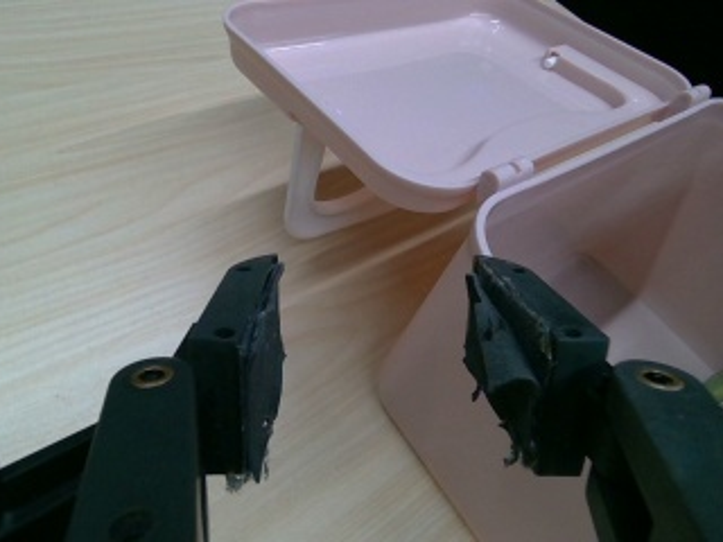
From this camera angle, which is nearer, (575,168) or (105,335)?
(575,168)

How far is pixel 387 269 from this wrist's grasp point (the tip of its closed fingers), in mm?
187

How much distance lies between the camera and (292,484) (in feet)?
0.71

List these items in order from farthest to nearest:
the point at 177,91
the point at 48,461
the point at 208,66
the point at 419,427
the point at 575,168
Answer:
the point at 208,66 → the point at 177,91 → the point at 419,427 → the point at 575,168 → the point at 48,461

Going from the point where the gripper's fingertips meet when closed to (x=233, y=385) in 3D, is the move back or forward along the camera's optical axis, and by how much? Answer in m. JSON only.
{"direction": "back", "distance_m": 0.039}

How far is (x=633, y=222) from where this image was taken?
31.5 cm

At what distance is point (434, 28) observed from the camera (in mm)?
310

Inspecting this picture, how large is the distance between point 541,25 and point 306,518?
0.32 metres

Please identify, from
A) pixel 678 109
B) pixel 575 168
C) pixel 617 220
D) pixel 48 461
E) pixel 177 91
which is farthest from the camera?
pixel 177 91

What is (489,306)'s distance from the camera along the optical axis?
10.1 cm

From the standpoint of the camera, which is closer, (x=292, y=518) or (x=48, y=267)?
(x=292, y=518)

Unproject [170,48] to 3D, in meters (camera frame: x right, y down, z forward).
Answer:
(-0.148, -0.172, 0.370)

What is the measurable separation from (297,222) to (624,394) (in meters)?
0.21

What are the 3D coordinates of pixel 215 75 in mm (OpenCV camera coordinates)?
(-111, -148, 365)

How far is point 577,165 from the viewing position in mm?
192

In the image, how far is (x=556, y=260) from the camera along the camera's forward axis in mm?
330

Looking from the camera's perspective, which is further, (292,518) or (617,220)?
(617,220)

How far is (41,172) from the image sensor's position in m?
0.27

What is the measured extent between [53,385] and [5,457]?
33 mm

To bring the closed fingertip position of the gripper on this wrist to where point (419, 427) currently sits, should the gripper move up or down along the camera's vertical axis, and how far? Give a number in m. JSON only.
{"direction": "down", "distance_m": 0.064}

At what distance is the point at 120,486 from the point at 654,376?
0.235 ft

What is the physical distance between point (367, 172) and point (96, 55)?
28.0 centimetres

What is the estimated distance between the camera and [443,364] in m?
0.20

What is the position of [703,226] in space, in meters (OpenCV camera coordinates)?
(0.197, -0.025, 0.293)

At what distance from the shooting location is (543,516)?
0.18m

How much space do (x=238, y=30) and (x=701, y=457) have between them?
22.6cm

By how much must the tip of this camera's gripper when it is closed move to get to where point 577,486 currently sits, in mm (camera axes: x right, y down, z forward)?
(65, 61, 44)
